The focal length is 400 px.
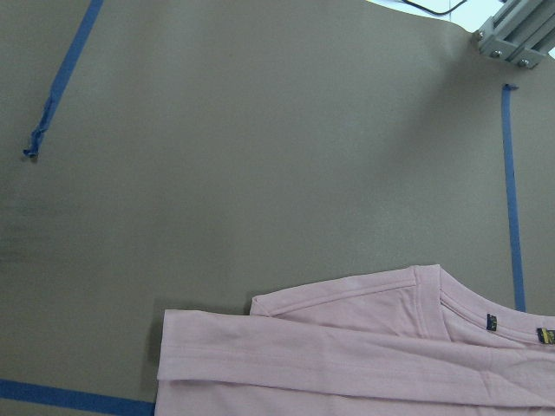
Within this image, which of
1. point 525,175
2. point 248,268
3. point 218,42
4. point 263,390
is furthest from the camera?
point 525,175

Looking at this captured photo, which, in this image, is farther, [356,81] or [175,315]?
[356,81]

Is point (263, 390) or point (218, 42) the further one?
point (218, 42)

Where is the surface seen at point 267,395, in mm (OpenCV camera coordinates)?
(-7, 123, 268)

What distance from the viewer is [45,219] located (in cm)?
27.7

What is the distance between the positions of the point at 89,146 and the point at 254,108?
13.4 cm

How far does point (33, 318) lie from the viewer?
0.836ft

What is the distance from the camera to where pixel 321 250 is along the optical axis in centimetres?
31.3

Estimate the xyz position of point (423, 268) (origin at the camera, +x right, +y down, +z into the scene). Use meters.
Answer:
(0.118, 0.047, 0.326)

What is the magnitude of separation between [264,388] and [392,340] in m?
0.100

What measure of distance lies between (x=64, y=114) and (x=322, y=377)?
270mm

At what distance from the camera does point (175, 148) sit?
1.036 feet

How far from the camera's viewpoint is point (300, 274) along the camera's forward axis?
0.303 metres

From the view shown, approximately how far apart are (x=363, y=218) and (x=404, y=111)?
4.75 inches

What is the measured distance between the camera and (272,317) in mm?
287

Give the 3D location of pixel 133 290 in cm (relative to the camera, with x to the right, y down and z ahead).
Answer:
(-9.8, 5.5, 27.4)

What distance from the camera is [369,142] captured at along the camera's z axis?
358 millimetres

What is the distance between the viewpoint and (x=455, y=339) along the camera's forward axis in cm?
31.2

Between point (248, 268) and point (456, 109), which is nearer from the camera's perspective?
point (248, 268)

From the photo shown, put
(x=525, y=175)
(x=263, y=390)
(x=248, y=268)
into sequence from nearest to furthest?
1. (x=263, y=390)
2. (x=248, y=268)
3. (x=525, y=175)

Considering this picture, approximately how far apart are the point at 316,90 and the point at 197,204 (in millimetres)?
153

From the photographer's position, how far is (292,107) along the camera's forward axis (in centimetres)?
35.3

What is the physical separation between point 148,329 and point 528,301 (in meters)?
0.304
